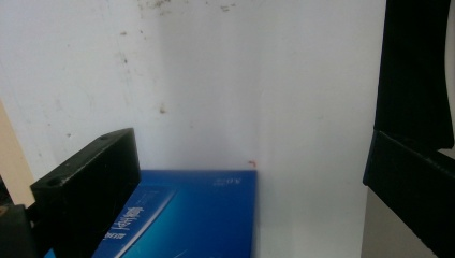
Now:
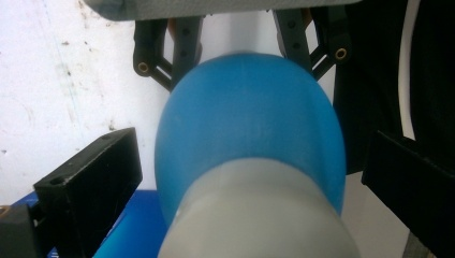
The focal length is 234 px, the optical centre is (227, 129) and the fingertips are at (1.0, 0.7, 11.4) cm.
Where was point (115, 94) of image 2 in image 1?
[165, 79]
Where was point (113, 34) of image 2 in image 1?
[166, 22]
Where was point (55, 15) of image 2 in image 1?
[115, 8]
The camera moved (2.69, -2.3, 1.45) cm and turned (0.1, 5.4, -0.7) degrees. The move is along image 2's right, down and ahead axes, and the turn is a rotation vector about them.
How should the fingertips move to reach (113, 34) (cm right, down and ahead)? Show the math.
Match in image 1: (166, 22)
Lens distortion: small
Corrected for the turn = (166, 22) rotated by (-0.1, -5.4, 0.7) degrees = (143, 18)
Disparity in x = 143 - 113 = 30 px
Pixels from centre = 143 - 227 = -84 px
Depth = (focal length · move right - pixels from centre · move ahead) / disparity = (234 · 2.69 - (-84) · 1.45) / 30 = (629.46 - (-121.8)) / 30 = 751.26 / 30 = 25.0 cm
Right of the camera ≈ -12.4 cm
Down from the camera ≈ -10.2 cm
From the fingertips = (right, down, depth) - fingertips = (-12.4, -10.2, 25.0) - (1.0, 0.7, 11.4) = (-13.4, -10.9, 13.6) cm
If I closed now, would that point be between the fingertips? no
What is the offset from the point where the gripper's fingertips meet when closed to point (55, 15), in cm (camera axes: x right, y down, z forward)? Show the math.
Match in image 1: (115, 8)
Lens distortion: small
Corrected for the turn = (115, 8) rotated by (-0.1, -5.4, 0.7) degrees = (88, 1)
Disparity in x = 88 - 55 = 33 px
Pixels from centre = 88 - 227 = -139 px
Depth = (focal length · move right - pixels from centre · move ahead) / disparity = (234 · 2.69 - (-139) · 1.45) / 33 = (629.46 - (-201.55)) / 33 = 831.01 / 33 = 25.2 cm
Right of the camera ≈ -18.8 cm
Down from the camera ≈ -12.4 cm
From the fingertips = (right, down, depth) - fingertips = (-18.8, -12.4, 25.2) - (1.0, 0.7, 11.4) = (-19.8, -13.1, 13.8) cm
If I closed now, would that point be between the fingertips? no
